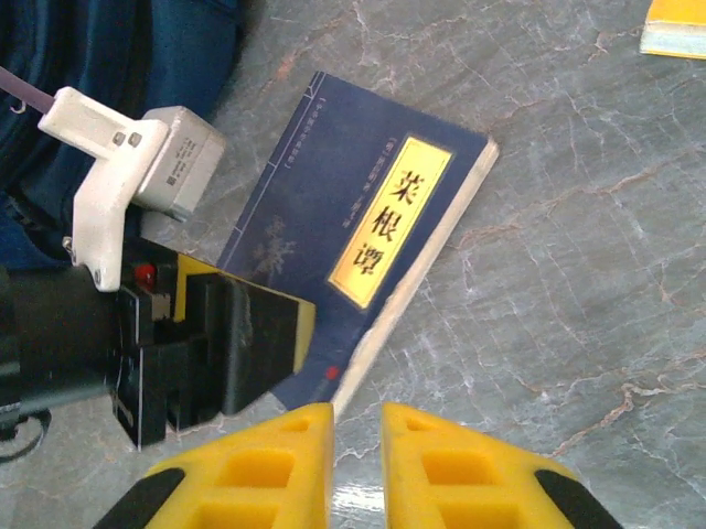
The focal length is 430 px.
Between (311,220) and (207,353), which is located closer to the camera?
(207,353)

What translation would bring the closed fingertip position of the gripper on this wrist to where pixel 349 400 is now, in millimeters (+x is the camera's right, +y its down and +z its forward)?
(-5, 45, 152)

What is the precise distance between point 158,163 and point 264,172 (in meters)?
0.123

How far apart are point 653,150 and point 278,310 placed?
0.590 feet

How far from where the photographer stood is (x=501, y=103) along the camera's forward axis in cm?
22.3

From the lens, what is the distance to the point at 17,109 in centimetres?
28.1

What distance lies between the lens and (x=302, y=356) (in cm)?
20.9

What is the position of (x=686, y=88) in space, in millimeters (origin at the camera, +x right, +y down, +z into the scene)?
(143, -75, 185)

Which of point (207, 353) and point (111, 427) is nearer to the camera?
point (207, 353)

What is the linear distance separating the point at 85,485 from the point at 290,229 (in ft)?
0.937

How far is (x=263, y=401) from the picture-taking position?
0.898 ft

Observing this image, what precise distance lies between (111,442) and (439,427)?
35.6 cm

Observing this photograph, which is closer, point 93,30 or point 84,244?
point 84,244

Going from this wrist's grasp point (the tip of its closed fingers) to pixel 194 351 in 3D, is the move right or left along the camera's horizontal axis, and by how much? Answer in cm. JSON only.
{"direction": "left", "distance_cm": 6.4}

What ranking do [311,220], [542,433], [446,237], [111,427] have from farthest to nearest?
[111,427] → [311,220] → [446,237] → [542,433]

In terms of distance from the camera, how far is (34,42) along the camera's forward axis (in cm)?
25.7

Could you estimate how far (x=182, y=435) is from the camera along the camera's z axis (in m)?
0.304

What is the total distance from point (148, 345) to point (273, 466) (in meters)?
0.103

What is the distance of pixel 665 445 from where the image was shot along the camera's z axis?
0.575 ft

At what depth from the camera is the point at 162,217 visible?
0.340 metres

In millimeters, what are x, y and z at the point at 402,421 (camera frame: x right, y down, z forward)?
(8, 30, 80)

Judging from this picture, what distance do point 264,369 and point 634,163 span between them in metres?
0.189

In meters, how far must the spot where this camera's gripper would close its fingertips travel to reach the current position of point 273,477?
0.026

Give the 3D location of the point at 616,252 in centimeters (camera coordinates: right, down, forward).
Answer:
(11.5, -0.4, 19.1)

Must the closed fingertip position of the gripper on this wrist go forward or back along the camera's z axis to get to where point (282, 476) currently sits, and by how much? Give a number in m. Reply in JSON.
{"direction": "back", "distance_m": 0.023}

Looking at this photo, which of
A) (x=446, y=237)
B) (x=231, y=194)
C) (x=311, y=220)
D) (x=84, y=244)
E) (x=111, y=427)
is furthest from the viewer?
(x=111, y=427)

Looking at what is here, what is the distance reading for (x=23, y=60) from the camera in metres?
0.265
